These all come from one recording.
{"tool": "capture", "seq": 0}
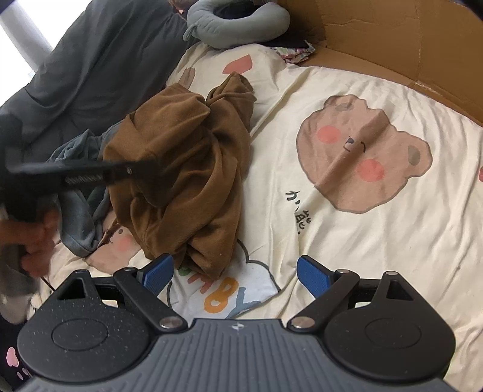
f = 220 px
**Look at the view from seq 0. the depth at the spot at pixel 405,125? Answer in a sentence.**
The image puts the spot at pixel 405,125 at a depth of 0.264 meters.

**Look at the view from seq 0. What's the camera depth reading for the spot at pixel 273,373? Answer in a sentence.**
Relative to the camera, the spot at pixel 273,373 sits at a depth of 0.039 meters.

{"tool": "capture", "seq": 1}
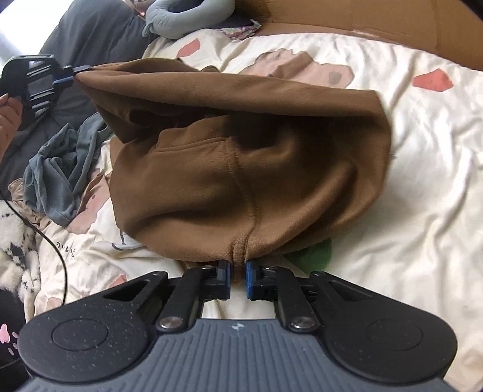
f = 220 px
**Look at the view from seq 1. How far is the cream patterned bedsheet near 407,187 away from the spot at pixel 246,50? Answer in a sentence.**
The 3D distance between the cream patterned bedsheet near 407,187 and the spot at pixel 246,50 comes to 0.444 meters.

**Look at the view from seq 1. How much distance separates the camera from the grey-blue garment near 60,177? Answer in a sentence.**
Measured from the camera, the grey-blue garment near 60,177 is 0.398 meters away.

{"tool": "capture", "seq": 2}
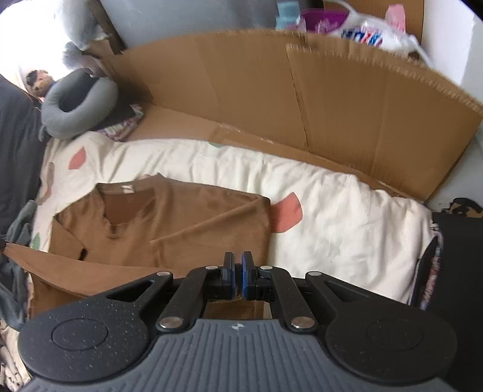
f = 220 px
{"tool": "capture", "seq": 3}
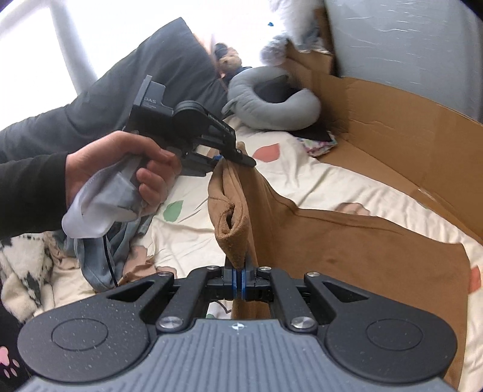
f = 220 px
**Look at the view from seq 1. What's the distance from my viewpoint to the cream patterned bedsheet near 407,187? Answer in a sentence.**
The camera is separated from the cream patterned bedsheet near 407,187 by 0.166 meters.

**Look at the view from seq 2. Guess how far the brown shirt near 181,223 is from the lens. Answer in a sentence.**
The camera is separated from the brown shirt near 181,223 by 0.366 meters.

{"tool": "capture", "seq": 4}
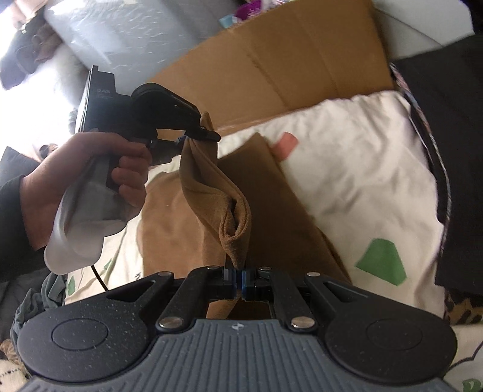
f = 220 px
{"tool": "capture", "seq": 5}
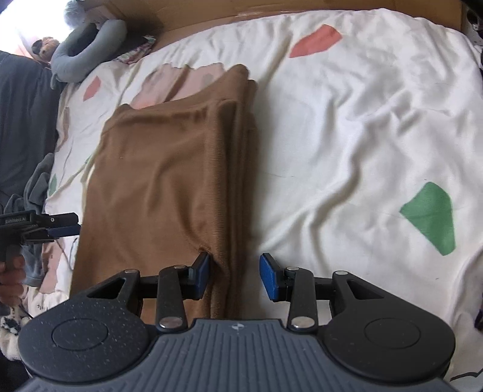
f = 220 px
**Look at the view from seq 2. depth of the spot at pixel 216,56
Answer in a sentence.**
The distance from the camera to the spot at pixel 216,56 is 0.340 meters.

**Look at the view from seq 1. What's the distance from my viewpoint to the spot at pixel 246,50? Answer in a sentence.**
The spot at pixel 246,50 has a depth from the camera of 0.425 meters.

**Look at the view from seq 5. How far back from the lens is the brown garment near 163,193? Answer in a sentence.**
The image puts the brown garment near 163,193 at a depth of 0.214 meters.

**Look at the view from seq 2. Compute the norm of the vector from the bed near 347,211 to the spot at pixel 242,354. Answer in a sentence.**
The 3D distance between the bed near 347,211 and the spot at pixel 242,354 comes to 0.298 meters.

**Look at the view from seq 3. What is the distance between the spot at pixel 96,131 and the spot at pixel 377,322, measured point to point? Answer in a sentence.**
Measured point to point, the spot at pixel 96,131 and the spot at pixel 377,322 are 0.781 meters apart.

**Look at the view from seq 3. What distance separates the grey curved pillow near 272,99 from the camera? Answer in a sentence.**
Measured from the camera, the grey curved pillow near 272,99 is 0.640 meters away.

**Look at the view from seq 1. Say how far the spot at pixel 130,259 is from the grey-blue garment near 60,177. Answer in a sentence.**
The 3D distance between the spot at pixel 130,259 and the grey-blue garment near 60,177 comes to 0.335 meters.

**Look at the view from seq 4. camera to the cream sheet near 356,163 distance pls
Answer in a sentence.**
Relative to the camera, the cream sheet near 356,163 sits at a depth of 0.257 meters.

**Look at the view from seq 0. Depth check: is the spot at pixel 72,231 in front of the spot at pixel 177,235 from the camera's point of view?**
No.

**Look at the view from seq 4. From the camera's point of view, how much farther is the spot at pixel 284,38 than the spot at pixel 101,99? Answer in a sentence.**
How much farther the spot at pixel 284,38 is than the spot at pixel 101,99 from the camera: 0.110 meters.

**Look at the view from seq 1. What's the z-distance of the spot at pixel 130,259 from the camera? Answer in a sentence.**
The depth at the spot at pixel 130,259 is 0.260 meters.

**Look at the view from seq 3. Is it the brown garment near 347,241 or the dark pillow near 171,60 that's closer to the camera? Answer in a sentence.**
Of the brown garment near 347,241 and the dark pillow near 171,60, the lower depth value goes to the brown garment.

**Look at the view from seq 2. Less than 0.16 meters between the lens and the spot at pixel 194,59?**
No.

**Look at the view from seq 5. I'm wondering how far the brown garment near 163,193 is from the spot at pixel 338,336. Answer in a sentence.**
Going straight from the spot at pixel 338,336 to the brown garment near 163,193 covers 0.199 meters.

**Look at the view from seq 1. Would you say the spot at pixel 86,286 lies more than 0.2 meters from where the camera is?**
Yes.

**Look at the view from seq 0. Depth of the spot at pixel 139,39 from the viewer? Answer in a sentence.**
In camera coordinates, the spot at pixel 139,39 has a depth of 0.480 meters.

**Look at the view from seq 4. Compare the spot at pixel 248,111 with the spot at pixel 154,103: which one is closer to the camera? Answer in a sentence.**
Between the spot at pixel 154,103 and the spot at pixel 248,111, the nearer to the camera turns out to be the spot at pixel 154,103.

